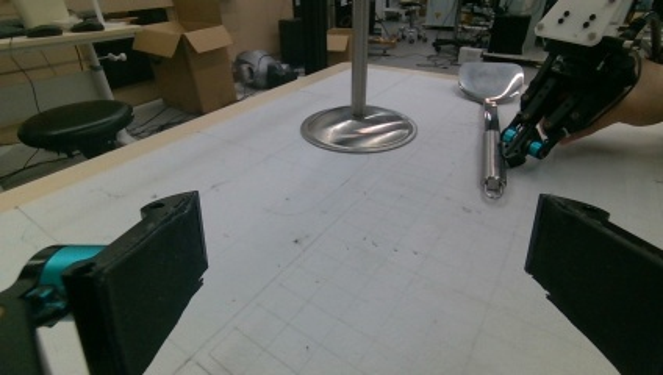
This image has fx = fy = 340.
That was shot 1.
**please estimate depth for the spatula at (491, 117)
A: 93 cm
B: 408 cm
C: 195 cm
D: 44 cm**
D

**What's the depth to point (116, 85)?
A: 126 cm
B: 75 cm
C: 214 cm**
C

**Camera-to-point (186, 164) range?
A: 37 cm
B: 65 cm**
A

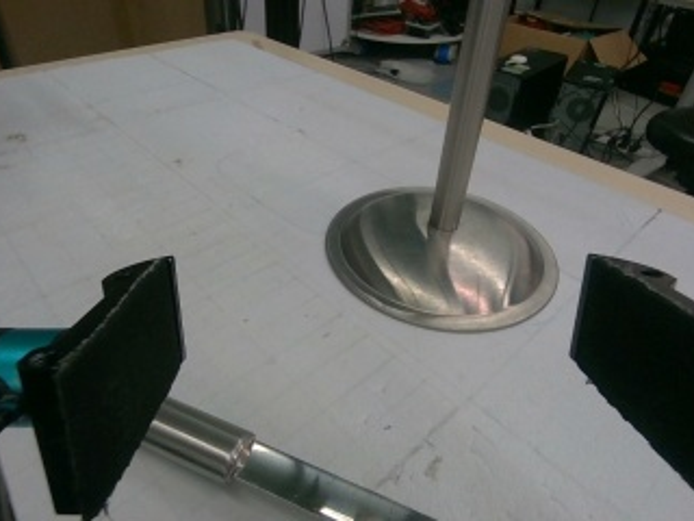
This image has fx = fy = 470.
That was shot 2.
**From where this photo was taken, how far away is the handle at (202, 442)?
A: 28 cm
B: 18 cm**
B

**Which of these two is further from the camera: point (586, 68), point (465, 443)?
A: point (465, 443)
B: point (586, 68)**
B

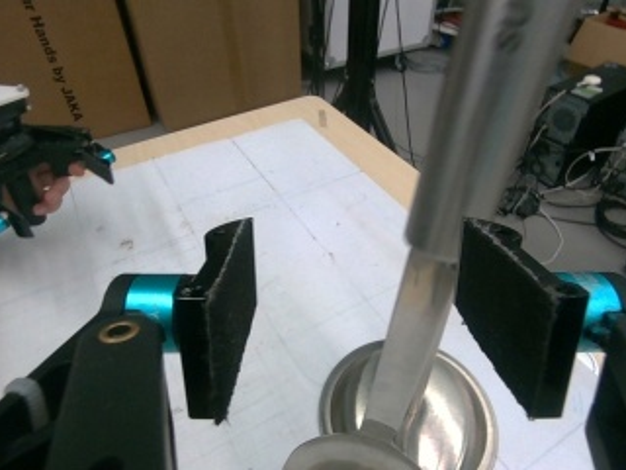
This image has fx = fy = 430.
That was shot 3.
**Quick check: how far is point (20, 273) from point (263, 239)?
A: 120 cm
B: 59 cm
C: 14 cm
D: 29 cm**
D

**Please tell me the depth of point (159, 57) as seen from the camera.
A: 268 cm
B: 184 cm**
B

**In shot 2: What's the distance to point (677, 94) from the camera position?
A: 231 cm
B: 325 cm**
A

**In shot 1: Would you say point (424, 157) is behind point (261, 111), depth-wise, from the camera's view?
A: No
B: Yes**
A

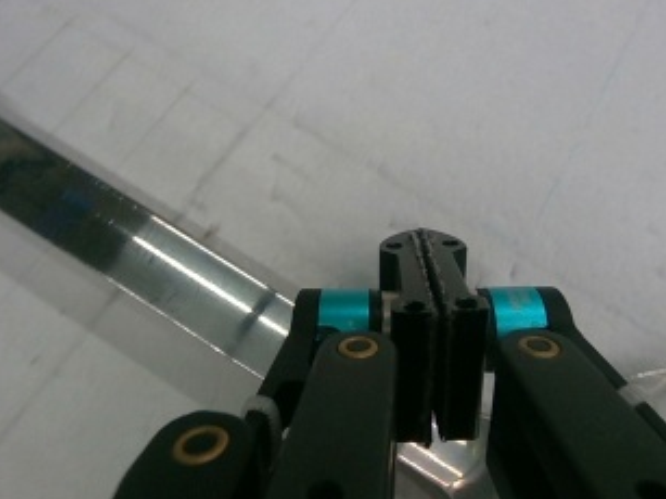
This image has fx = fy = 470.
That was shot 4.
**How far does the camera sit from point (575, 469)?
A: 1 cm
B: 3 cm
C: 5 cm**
C

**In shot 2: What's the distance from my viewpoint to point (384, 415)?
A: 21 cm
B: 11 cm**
A

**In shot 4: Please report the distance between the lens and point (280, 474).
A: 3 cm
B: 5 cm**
B

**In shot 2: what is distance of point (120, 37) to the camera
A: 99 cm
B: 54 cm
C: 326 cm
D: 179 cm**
D

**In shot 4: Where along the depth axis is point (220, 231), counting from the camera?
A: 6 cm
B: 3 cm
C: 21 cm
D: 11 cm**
D

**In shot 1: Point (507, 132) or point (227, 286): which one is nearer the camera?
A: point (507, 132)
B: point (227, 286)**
B

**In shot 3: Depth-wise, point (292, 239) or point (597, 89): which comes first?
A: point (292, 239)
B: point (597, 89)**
A

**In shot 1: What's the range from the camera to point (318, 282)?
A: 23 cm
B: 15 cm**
A

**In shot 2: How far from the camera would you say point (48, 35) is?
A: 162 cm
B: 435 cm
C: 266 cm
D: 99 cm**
A

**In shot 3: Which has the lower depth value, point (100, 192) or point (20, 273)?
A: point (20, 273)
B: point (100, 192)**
A

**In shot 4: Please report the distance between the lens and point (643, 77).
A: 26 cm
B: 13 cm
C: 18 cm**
B

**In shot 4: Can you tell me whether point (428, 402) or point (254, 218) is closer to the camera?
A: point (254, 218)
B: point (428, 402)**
B

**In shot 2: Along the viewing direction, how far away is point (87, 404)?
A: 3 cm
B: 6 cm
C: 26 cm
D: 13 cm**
B

